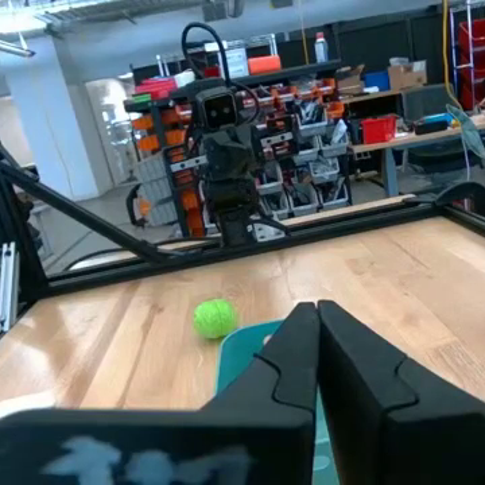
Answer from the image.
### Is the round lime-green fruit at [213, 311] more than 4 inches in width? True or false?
False

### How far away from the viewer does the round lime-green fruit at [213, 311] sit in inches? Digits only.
19.6

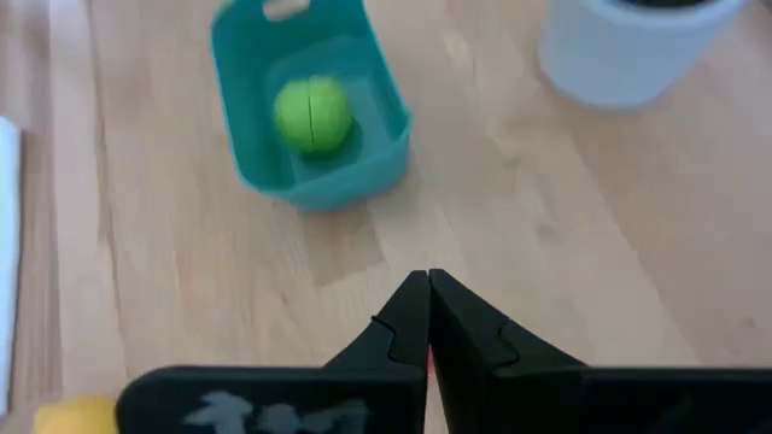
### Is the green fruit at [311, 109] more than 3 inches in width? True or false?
False

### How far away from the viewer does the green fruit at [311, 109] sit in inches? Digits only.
9.7

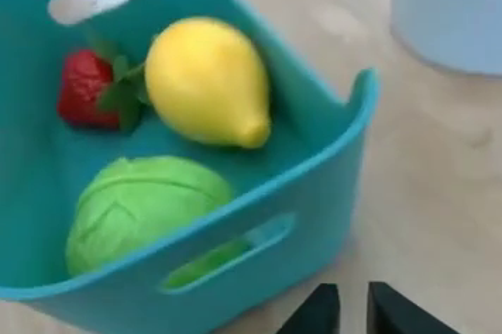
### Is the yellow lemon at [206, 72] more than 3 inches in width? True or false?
False

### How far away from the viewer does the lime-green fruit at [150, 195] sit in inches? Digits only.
4.9

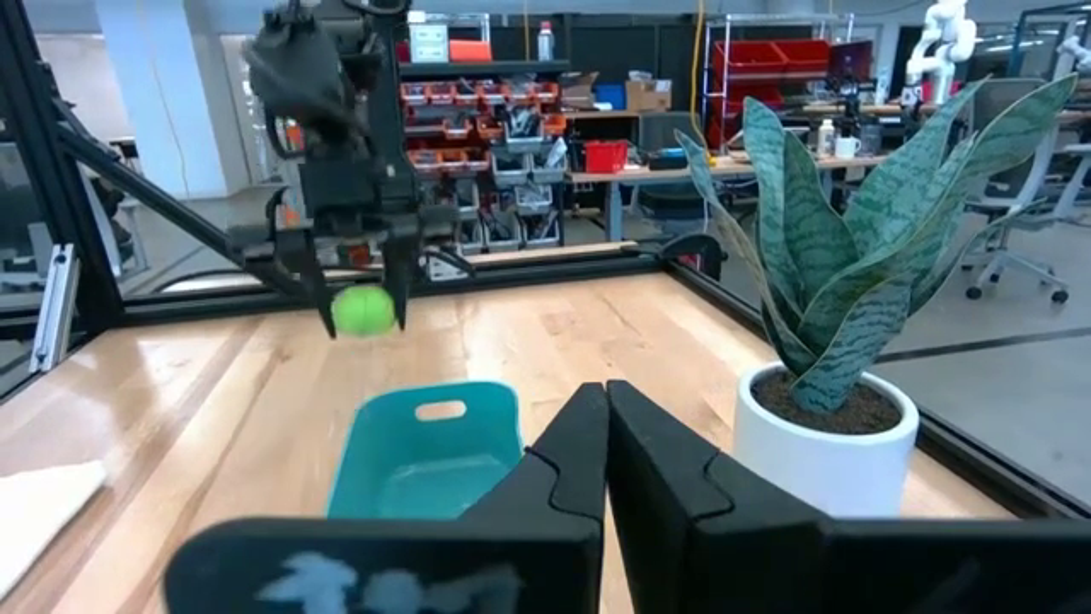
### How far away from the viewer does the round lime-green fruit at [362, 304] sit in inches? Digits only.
16.7

